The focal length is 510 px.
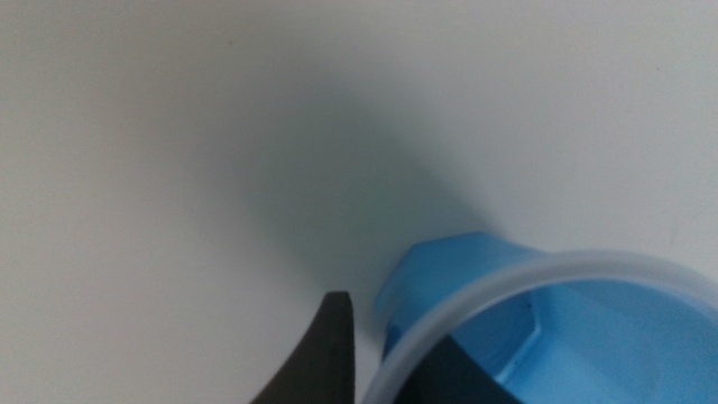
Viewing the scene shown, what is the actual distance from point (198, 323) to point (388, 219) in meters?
0.061

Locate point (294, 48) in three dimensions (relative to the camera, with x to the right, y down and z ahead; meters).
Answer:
(-0.017, -0.041, 0.137)

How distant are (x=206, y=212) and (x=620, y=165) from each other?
0.116 meters

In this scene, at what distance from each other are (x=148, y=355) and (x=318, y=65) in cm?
9.4

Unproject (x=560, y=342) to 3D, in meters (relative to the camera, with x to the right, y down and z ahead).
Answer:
(0.061, 0.042, 0.154)

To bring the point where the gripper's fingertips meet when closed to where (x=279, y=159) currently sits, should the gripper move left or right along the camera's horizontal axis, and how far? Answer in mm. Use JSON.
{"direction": "left", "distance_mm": 26}

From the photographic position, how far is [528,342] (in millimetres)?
156

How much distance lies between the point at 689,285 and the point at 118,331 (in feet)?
0.543

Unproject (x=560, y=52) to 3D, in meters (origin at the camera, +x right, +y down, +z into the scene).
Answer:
(0.055, -0.041, 0.139)

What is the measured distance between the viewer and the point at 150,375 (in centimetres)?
14.4

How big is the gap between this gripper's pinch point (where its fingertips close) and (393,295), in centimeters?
2.5

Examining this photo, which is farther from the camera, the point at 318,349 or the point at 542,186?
the point at 542,186

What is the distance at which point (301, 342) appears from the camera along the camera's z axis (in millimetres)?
94

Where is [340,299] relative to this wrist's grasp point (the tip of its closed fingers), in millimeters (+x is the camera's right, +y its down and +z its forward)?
(-8, -9, -6)

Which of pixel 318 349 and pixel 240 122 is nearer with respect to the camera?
pixel 318 349

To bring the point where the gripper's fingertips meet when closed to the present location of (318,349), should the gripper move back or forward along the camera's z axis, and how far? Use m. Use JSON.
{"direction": "back", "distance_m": 0.029}

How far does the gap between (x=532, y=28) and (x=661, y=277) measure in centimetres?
8.2

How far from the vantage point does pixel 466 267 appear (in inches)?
5.66

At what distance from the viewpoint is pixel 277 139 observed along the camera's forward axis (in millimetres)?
139

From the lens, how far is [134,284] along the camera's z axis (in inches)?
5.59

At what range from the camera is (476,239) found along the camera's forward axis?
143mm

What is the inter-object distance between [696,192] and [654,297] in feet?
0.108

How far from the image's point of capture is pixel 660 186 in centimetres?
14.3

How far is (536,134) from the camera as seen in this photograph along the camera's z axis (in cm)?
14.1

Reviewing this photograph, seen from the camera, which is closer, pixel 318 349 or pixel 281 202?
pixel 318 349
